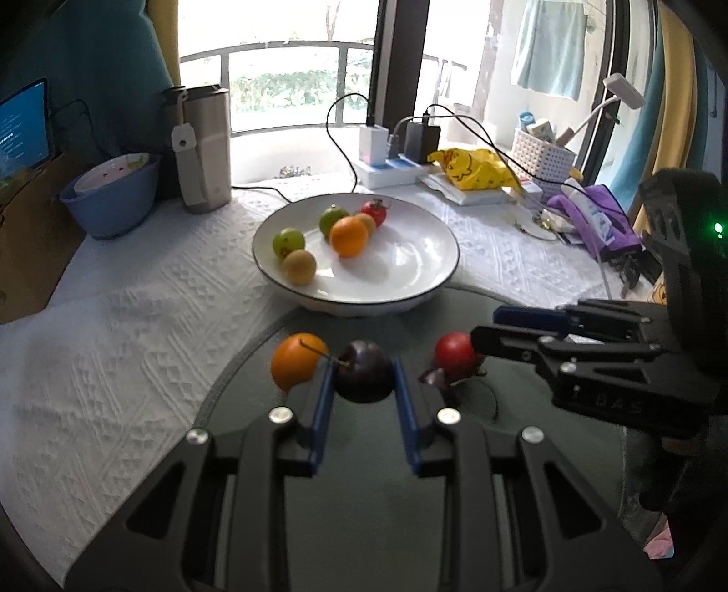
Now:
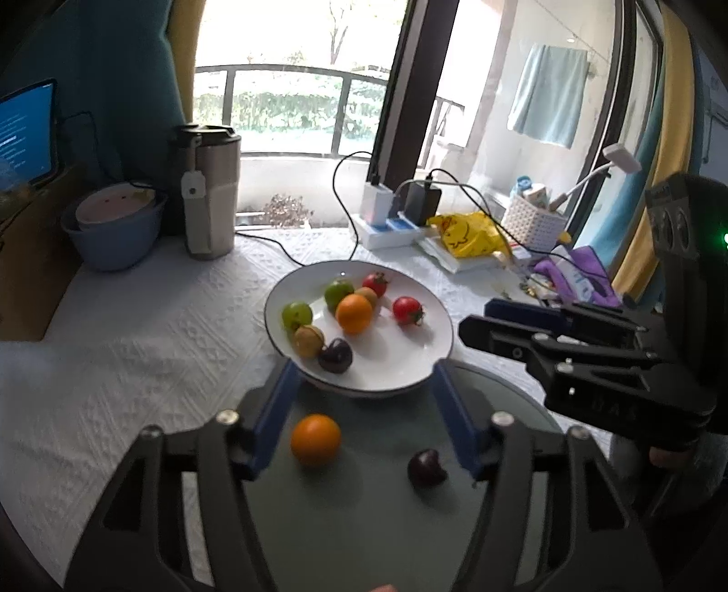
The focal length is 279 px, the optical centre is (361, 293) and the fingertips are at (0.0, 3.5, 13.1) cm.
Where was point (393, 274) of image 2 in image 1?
[392, 200]
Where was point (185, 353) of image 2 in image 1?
[174, 293]
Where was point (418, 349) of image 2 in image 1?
[420, 266]
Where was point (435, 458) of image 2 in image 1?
[443, 377]
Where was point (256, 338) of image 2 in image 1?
[248, 272]
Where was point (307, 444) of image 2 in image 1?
[286, 362]
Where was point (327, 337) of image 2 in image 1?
[320, 261]
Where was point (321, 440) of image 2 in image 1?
[301, 359]
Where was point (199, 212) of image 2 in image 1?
[192, 164]
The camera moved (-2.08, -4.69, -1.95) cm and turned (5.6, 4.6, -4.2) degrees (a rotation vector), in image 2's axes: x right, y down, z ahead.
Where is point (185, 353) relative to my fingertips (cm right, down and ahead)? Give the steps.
Match in image 1: (174, 293)
Lens distortion: too large to triangulate
Depth ≈ 21.1 cm
Right of the camera ≈ -15.9 cm
Down from the camera ≈ 5.4 cm
From the fingertips = (right, down, depth) - fingertips = (-15.9, 5.4, 21.1) - (0.0, 3.5, 13.1) = (-15.9, 1.9, 8.0) cm
Between the fingers? no
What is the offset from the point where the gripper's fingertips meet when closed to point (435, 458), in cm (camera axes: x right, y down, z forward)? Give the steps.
Match in image 1: (443, 377)
Lens distortion: too large to triangulate
Depth ≈ 16.3 cm
Right of the camera ≈ 5.1 cm
Down from the camera ≈ 11.4 cm
From the fingertips = (right, down, depth) - fingertips = (5.1, 11.4, 16.3) - (0.0, 3.5, 13.1) = (5.1, 7.9, 3.2) cm
Between the fingers? no
